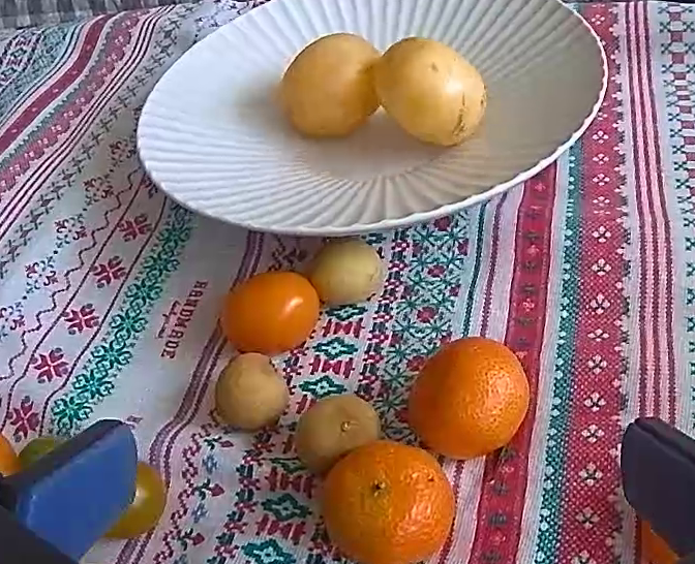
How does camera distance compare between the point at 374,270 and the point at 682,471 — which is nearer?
the point at 682,471

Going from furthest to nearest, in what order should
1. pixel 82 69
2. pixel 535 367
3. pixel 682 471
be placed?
1. pixel 82 69
2. pixel 535 367
3. pixel 682 471

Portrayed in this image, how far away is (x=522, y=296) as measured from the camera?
27.9 cm

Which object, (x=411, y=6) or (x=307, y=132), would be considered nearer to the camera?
(x=307, y=132)

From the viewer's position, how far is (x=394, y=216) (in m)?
0.270

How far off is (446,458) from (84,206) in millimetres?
226

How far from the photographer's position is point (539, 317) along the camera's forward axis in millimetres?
273

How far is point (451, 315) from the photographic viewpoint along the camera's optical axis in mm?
281

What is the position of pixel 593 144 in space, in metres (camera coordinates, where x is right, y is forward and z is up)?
(0.110, 0.330, 0.062)

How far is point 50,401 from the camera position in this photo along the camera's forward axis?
28.2 cm

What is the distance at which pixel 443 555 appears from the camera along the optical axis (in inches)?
8.49

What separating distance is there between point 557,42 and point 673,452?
26.9 cm

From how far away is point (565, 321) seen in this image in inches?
10.60

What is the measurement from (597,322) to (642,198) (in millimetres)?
68

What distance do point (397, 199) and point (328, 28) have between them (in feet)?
0.495

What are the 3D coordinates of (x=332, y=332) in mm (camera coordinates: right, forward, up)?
(-6, 289, -19)

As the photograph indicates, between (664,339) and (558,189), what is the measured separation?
0.285 feet

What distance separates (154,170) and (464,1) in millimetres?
188

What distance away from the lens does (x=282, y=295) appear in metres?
0.275

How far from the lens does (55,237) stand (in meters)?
0.351

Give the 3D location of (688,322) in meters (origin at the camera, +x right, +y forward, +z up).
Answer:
(0.121, 0.256, -0.015)

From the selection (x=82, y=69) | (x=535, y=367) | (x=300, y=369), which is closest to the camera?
(x=535, y=367)

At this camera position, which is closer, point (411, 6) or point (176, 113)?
point (176, 113)
